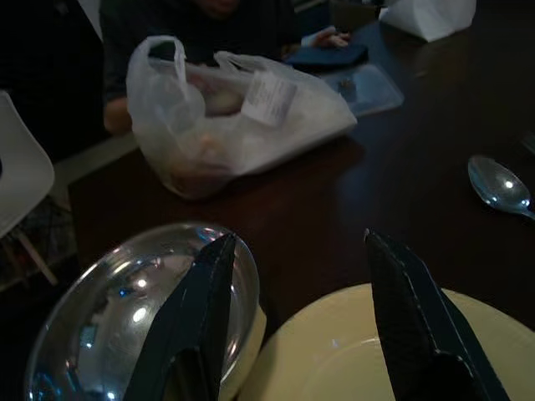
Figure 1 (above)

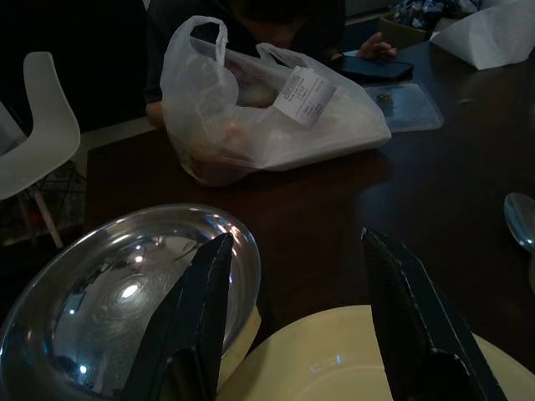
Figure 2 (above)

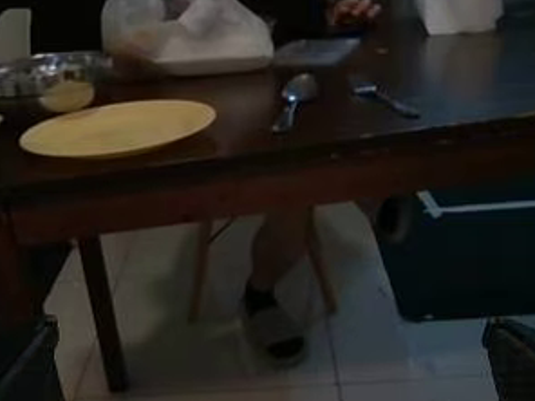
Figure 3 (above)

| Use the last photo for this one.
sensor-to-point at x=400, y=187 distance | 0.712 meters |
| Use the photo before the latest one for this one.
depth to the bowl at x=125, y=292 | 0.248 meters |
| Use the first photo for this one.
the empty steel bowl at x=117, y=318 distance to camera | 0.262 meters |
